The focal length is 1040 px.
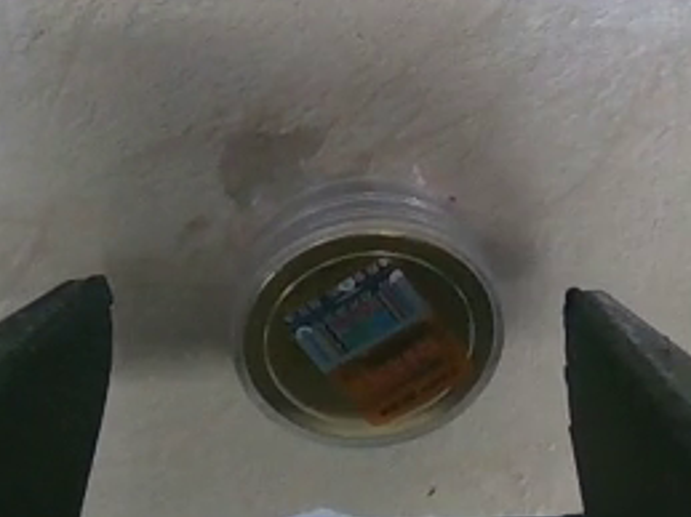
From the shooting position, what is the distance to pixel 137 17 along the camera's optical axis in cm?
13.7

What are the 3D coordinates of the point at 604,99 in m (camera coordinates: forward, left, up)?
(0.148, -0.038, 0.023)

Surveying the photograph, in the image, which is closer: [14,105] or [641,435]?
[641,435]

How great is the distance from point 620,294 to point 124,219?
7.8 cm

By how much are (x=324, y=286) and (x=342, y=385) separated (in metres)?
0.017

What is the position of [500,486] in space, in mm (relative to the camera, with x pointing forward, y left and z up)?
(187, -27, -40)

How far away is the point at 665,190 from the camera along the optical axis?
0.515 ft

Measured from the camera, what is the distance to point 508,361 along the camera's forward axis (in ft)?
0.564

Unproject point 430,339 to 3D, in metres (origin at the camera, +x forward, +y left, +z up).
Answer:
(0.150, -0.012, -0.011)

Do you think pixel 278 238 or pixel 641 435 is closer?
pixel 641 435

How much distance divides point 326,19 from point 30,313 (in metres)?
0.054

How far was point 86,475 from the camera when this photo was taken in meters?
0.141

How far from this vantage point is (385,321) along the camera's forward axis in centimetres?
14.8

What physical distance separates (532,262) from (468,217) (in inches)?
0.54

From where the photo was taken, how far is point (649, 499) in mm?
105

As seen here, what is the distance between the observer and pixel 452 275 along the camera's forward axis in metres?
0.145

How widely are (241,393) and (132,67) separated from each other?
0.189 ft

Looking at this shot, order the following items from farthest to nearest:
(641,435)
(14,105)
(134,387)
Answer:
(134,387) > (14,105) > (641,435)

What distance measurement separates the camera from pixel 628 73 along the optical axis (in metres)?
0.146

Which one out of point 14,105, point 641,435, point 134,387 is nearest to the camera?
point 641,435

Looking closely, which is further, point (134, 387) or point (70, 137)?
point (134, 387)

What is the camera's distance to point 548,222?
158 millimetres
